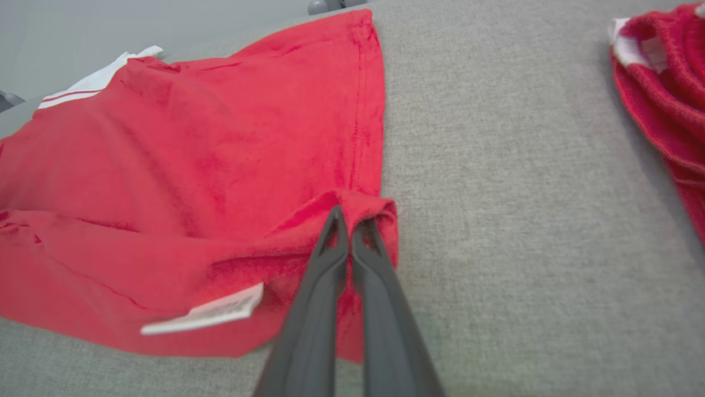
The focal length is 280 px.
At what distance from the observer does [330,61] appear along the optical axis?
203 millimetres

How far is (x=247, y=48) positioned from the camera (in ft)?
0.784

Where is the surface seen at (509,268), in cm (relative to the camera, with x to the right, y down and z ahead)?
(6.6, 3.0, 11.5)

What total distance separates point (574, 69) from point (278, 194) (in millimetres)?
186

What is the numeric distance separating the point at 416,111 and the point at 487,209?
0.072 meters

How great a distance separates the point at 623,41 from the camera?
0.135 metres

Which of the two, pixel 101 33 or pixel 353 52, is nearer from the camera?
pixel 353 52

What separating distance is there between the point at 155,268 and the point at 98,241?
0.049 m

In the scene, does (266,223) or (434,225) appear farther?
(266,223)

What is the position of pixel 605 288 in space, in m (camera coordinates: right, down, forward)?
(0.099, 0.035, 0.105)

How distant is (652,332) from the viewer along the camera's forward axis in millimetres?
96

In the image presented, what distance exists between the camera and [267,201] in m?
0.158

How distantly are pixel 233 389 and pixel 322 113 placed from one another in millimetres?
155

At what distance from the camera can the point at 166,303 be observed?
137mm

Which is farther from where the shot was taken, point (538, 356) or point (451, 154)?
point (451, 154)

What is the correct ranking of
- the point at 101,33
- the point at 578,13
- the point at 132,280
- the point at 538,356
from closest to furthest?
1. the point at 538,356
2. the point at 132,280
3. the point at 578,13
4. the point at 101,33

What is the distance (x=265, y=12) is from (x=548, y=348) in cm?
64.2

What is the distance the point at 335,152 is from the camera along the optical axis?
0.531ft

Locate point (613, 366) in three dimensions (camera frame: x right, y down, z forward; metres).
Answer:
(0.094, 0.061, 0.095)

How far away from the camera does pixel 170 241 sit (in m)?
0.147

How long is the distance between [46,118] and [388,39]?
34.6cm

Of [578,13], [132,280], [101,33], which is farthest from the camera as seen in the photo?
[101,33]

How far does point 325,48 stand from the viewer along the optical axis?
211mm
